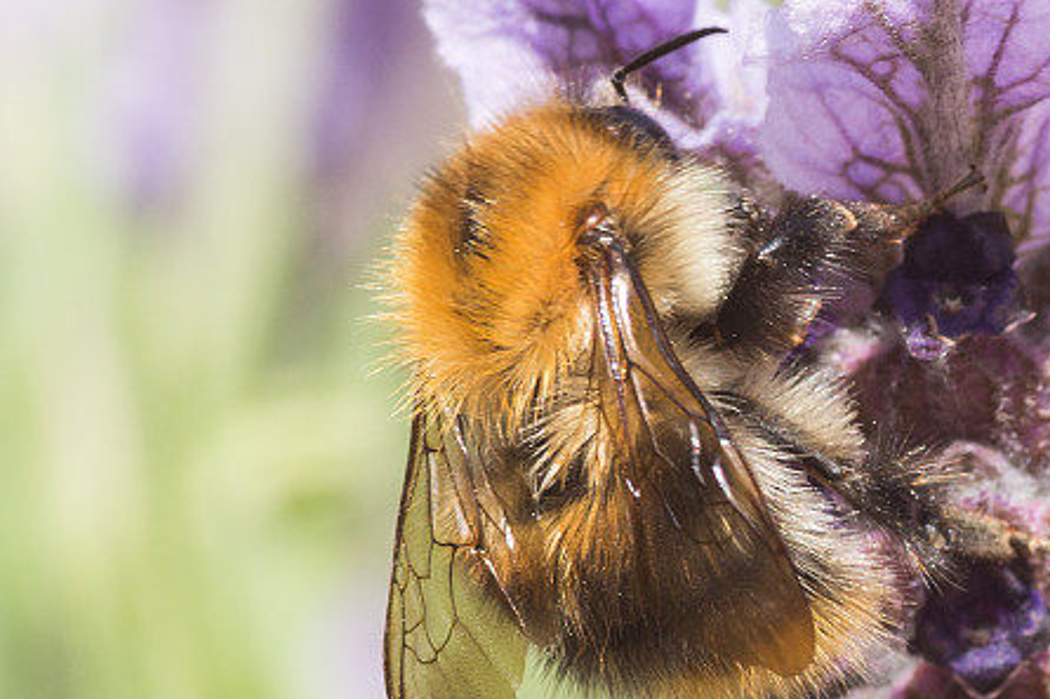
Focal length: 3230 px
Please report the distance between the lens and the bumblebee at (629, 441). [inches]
2.7 in
